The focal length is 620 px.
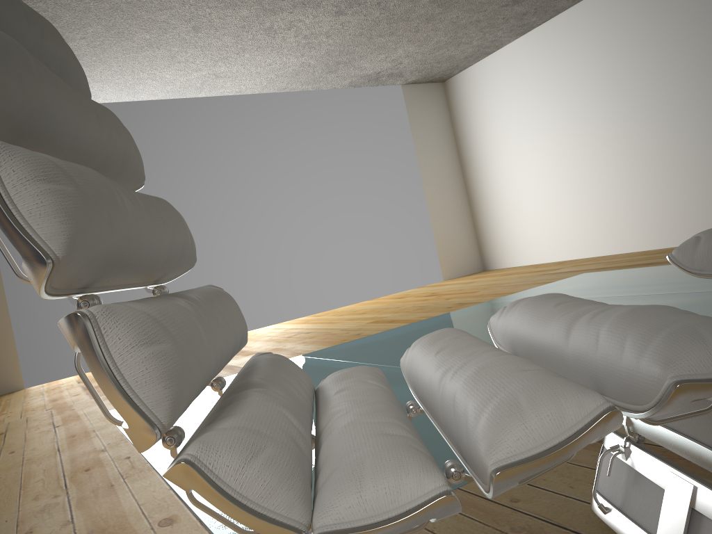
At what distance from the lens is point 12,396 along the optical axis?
4.89 metres

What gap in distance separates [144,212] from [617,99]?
5851 mm

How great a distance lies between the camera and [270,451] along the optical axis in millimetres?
530

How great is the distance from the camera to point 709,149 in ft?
16.7

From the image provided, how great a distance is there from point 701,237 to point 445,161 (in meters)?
6.74

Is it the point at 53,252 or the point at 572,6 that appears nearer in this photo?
the point at 53,252

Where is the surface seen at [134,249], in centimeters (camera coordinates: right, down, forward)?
(-24, 0, 67)

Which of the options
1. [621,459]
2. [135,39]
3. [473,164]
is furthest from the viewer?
[473,164]

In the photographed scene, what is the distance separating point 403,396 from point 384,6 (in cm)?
377

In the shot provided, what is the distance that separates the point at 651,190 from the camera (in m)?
5.60

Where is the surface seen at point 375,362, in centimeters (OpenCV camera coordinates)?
(9, 54, 294)

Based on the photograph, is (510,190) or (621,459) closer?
(621,459)

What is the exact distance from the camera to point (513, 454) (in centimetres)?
51

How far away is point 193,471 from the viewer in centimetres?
48

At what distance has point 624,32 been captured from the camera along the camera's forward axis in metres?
5.57

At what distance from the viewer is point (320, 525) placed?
0.50 metres

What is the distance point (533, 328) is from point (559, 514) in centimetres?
43

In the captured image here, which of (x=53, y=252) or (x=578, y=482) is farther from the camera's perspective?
(x=578, y=482)

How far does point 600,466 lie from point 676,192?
5122 millimetres

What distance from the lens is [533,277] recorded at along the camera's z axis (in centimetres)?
554

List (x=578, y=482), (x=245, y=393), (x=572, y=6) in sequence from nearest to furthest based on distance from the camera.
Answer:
(x=245, y=393), (x=578, y=482), (x=572, y=6)

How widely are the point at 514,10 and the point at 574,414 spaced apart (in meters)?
5.87

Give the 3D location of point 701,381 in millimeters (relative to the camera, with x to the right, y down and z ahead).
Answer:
(288, 111, 513)
